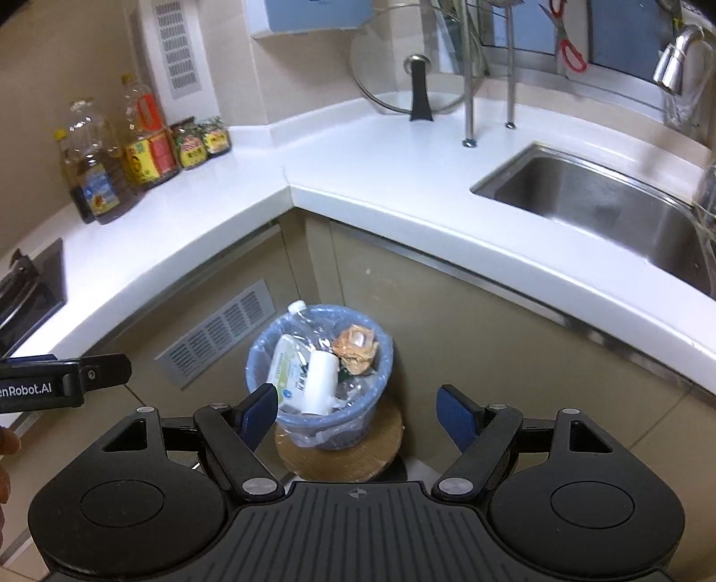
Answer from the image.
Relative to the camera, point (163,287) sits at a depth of 37.7 centimetres.
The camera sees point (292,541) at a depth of 4.2 centimetres.
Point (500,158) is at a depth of 48.4 centimetres.
